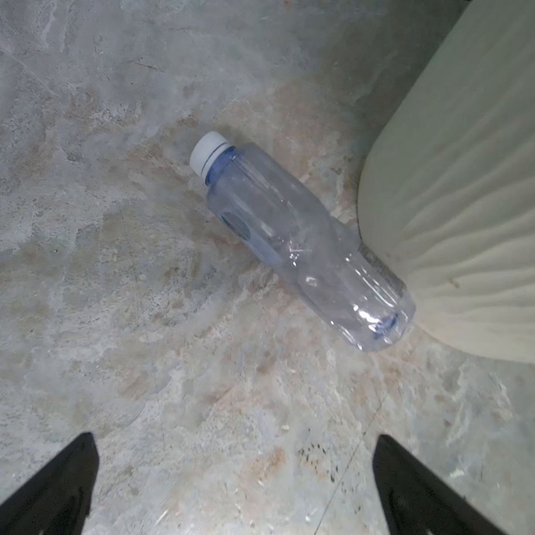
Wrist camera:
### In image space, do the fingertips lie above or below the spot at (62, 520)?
In the photo, the fingertips are above the spot at (62, 520).

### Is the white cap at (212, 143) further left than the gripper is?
Yes

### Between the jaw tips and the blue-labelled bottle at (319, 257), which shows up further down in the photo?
In the photo, the jaw tips appear further down.

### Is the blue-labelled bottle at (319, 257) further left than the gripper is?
No

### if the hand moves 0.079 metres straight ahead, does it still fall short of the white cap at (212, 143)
Yes

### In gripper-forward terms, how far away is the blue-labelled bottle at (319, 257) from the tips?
117 millimetres more.

